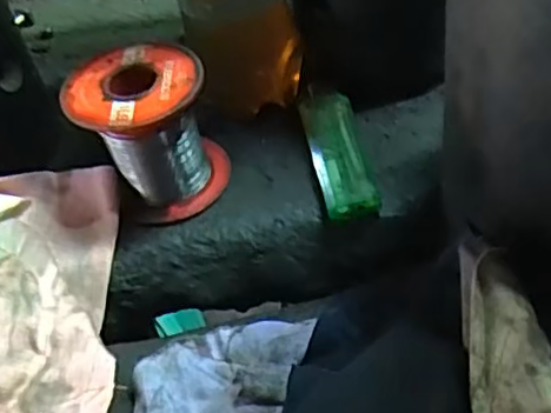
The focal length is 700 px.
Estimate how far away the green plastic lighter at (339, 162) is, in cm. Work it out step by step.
Opposite edges: (312, 90), (350, 217)
True size: about 5.8 cm
Apparent size = sqrt((350 - 312)^2 + (217 - 90)^2) = 133 px
Depth = focal length * true size / apparent size = 700 * 5.8 / 133 = 30.5 cm
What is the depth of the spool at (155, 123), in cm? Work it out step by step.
Opposite edges: (103, 53), (209, 207)
True size: about 7.7 cm
Apparent size = sqrt((209 - 103)^2 + (207 - 53)^2) = 187 px
Depth = focal length * true size / apparent size = 700 * 7.7 / 187 = 28.8 cm
